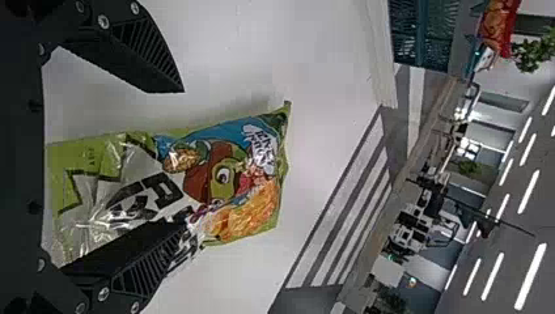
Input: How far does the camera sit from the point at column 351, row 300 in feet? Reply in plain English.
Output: Maybe 19.7 feet.
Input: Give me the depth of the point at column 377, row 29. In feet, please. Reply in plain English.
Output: Somewhere near 1.5 feet.
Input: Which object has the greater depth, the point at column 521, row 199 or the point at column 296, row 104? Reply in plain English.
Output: The point at column 521, row 199 is more distant.
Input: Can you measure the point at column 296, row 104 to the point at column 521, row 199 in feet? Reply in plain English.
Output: 31.9 feet
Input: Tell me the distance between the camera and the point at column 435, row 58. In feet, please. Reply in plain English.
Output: Roughly 1.8 feet from the viewpoint.
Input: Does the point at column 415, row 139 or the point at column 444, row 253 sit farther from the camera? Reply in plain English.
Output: The point at column 444, row 253, I'd say.
